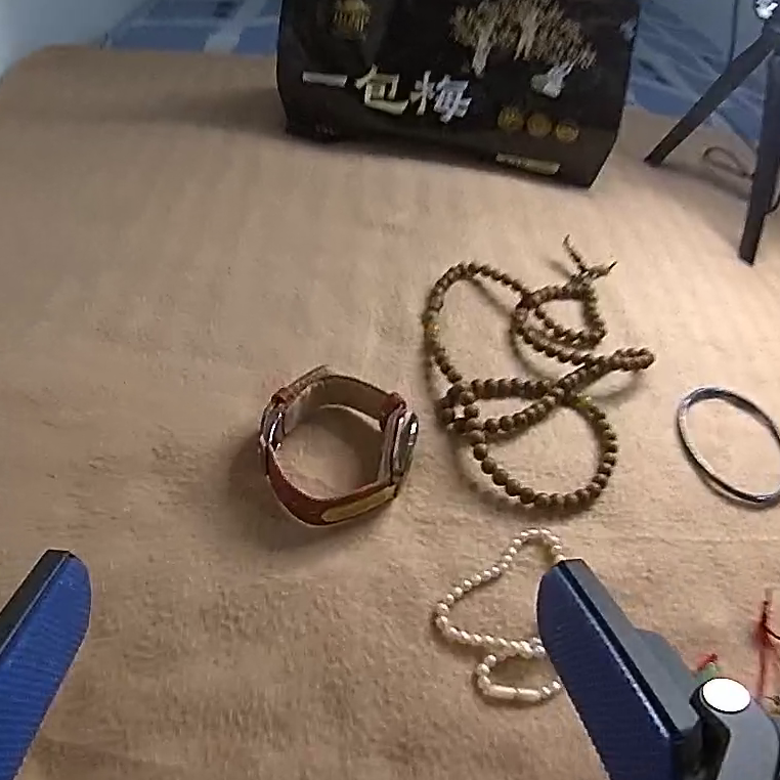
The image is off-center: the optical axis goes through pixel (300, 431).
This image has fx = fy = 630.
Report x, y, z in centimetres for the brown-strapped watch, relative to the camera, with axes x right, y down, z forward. (0.7, -0.2, 24.4)
